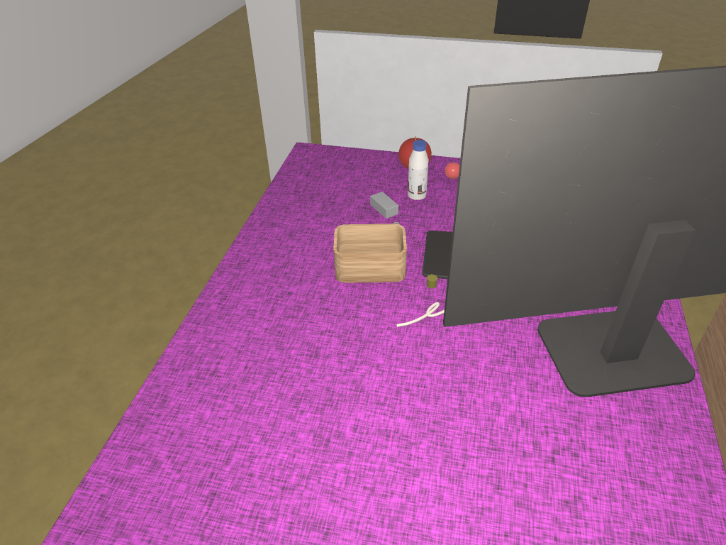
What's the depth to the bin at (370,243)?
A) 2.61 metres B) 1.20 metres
B

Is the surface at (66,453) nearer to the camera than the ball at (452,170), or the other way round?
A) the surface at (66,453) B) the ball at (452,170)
B

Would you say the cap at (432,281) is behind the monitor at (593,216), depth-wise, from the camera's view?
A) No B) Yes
B

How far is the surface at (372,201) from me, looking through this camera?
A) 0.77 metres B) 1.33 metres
B

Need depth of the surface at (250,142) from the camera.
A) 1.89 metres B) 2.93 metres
B

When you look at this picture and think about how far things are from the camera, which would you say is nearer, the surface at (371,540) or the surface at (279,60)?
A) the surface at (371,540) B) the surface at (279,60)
A

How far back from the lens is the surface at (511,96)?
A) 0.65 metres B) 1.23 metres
A

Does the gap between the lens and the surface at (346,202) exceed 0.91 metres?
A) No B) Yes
B

